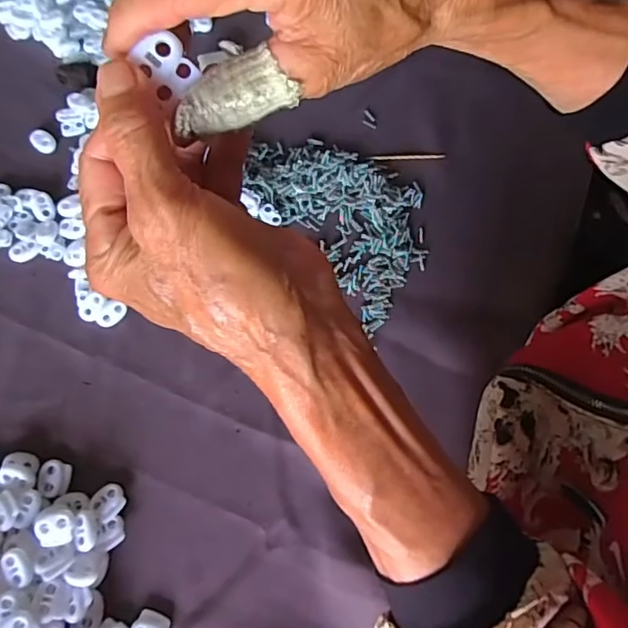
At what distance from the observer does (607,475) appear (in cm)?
30.1

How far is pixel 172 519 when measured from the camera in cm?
34.0

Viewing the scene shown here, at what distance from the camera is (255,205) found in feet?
1.319

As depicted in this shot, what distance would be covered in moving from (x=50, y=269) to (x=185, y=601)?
237 millimetres

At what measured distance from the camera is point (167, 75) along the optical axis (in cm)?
18.2

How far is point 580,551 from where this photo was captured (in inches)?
11.42

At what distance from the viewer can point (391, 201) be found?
0.419 m

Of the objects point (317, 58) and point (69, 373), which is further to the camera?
point (69, 373)

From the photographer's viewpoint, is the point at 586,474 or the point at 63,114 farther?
the point at 63,114

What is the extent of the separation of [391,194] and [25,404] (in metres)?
0.300

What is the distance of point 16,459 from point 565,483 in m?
0.323

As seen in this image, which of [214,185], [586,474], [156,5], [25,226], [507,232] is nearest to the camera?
[156,5]

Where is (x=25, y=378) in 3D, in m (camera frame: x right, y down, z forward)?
(-0.194, 0.043, 0.358)

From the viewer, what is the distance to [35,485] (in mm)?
330

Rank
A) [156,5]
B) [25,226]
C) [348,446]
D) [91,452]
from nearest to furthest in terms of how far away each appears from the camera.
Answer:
1. [156,5]
2. [348,446]
3. [91,452]
4. [25,226]

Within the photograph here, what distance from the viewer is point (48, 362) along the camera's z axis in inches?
14.26

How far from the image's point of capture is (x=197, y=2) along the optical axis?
0.511 ft

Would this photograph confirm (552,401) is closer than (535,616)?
No

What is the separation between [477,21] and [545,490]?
9.50 inches

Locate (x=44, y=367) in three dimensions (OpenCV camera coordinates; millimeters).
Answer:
(-183, 36, 361)

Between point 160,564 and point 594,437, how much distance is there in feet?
0.856

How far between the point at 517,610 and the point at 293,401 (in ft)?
0.401

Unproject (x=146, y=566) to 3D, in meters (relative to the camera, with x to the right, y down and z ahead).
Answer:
(-0.101, 0.151, 0.330)
